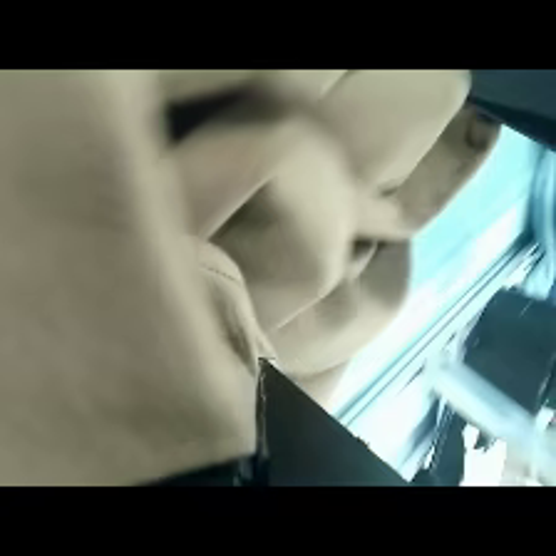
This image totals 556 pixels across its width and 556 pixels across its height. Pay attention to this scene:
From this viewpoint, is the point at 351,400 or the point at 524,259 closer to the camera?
the point at 351,400

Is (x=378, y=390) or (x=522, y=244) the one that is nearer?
(x=378, y=390)

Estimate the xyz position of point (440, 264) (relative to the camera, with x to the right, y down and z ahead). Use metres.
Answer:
(0.143, -0.018, 0.472)

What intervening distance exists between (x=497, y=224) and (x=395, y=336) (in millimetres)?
176

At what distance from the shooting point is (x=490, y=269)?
563 mm

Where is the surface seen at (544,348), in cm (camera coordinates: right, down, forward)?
(25.5, 5.5, 53.3)

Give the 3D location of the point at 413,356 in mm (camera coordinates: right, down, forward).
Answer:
(124, 55, 481)

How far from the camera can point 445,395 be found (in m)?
0.521

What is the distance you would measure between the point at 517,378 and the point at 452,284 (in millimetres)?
103

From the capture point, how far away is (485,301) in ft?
1.872

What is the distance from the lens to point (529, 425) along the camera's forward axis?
484 mm

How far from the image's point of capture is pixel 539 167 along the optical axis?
579mm

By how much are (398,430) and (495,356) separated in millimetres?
115

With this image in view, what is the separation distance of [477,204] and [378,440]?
21.1 centimetres

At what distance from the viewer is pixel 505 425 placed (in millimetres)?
489

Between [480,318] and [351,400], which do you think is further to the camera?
[480,318]

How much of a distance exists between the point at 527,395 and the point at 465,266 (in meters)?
0.120

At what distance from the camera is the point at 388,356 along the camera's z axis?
1.475 ft

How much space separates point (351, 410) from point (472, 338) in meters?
0.188

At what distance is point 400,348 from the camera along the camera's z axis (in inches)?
18.23

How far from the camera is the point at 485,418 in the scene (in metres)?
0.498
